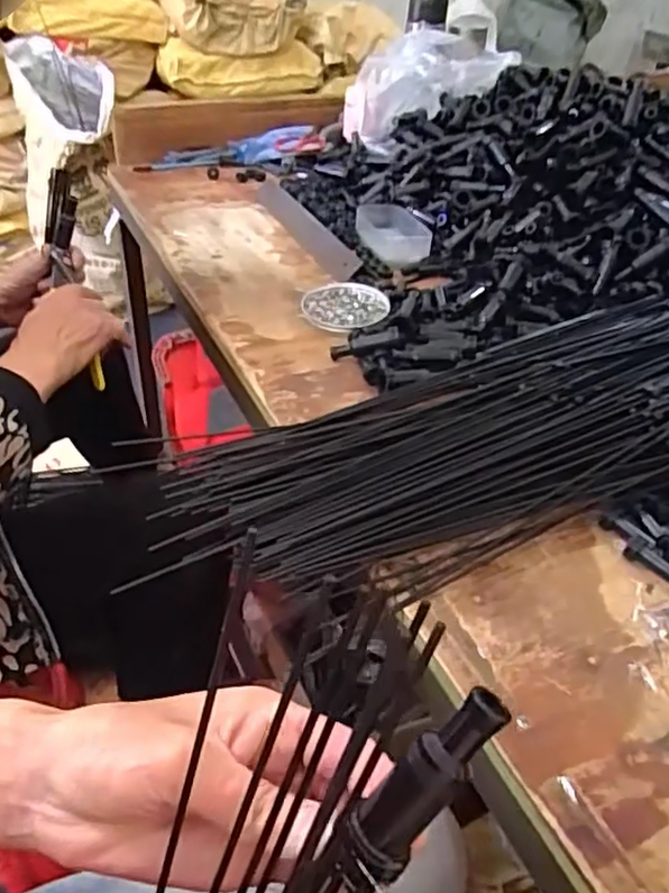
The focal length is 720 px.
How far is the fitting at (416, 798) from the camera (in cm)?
21.9
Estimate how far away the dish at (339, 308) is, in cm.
77.5
